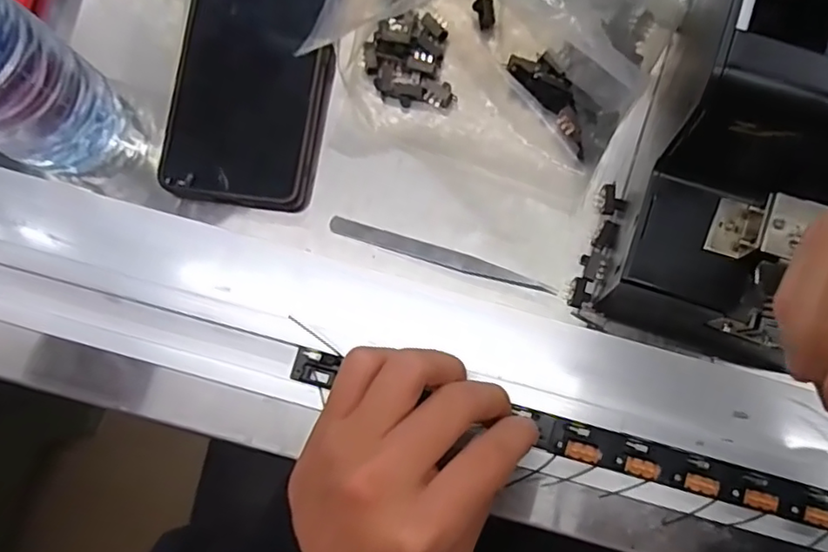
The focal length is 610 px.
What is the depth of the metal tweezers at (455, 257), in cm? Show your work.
Edge pixels: (328, 222), (555, 291)
Real span across the line of sight ≈ 13.1 cm
Span in the image = √((555 − 328)² + (291 − 222)²) = 237 px
Depth = focal length × real span ÷ span in the image = 610 × 13.1 ÷ 237 = 33.7 cm
